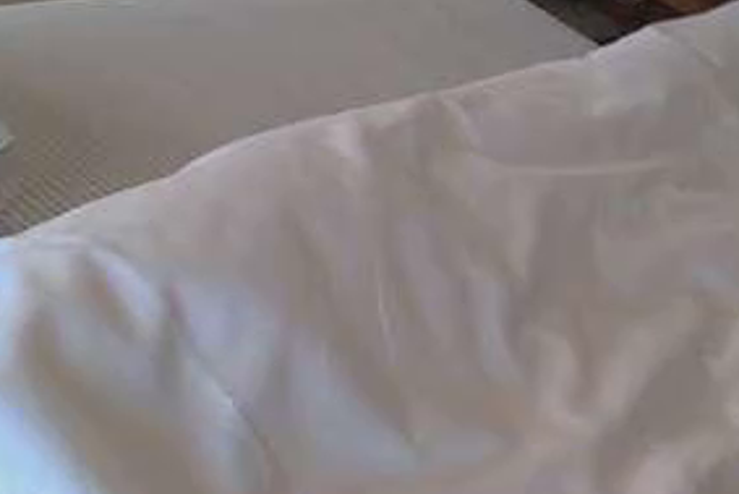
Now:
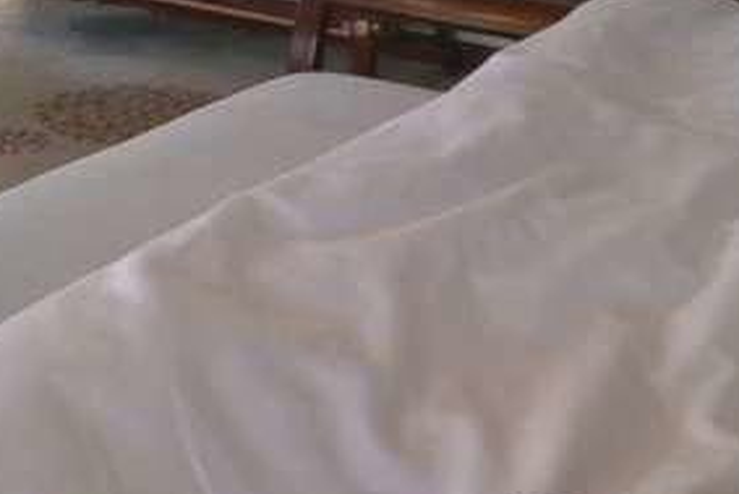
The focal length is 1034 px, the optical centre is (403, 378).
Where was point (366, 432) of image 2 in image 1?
[498, 328]
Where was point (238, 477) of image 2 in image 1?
[408, 329]
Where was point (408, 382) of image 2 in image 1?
[534, 300]
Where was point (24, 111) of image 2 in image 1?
out of view
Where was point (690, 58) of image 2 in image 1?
out of view
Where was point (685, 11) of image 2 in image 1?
out of view
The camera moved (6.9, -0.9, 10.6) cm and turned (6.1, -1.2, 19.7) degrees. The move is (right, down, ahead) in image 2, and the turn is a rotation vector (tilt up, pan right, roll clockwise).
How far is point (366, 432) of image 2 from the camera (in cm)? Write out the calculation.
Match in image 1: (498, 328)
Lens distortion: small
Corrected for the turn = (498, 328) rotated by (-6.1, 1.2, -19.7) degrees = (516, 403)
Shift in x = 516 - 366 = 150 px
Pixels from centre = 516 - 403 = 113 px
Depth = (focal length * move right - pixels from centre * move ahead) / shift = (1034 * 6.9 - 113 * 10.6) / 150 = (7134.6 - 1197.8) / 150 = 5936.8 / 150 = 39.6 cm
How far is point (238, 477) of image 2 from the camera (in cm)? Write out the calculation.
Match in image 1: (408, 329)
Lens distortion: small
Corrected for the turn = (408, 329) rotated by (-6.1, 1.2, -19.7) degrees = (431, 435)
Shift in x = 431 - 238 = 193 px
Pixels from centre = 431 - 403 = 28 px
Depth = (focal length * move right - pixels from centre * move ahead) / shift = (1034 * 6.9 - 28 * 10.6) / 193 = (7134.6 - 296.8) / 193 = 6837.8 / 193 = 35.4 cm
